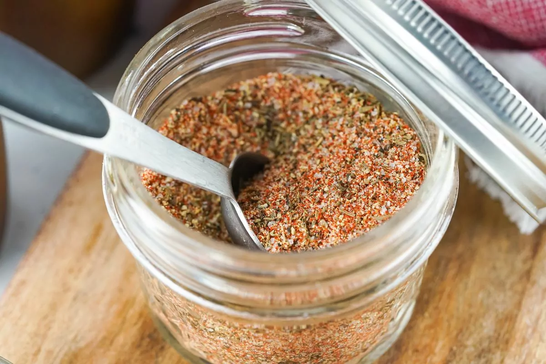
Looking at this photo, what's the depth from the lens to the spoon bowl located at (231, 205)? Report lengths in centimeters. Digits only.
19.4
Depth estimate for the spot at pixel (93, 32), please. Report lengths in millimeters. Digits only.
265
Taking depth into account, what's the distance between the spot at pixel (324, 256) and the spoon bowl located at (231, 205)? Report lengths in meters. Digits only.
0.036
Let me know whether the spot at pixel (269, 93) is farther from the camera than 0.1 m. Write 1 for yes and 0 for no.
1
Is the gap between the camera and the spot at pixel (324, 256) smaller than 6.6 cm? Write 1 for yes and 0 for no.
0
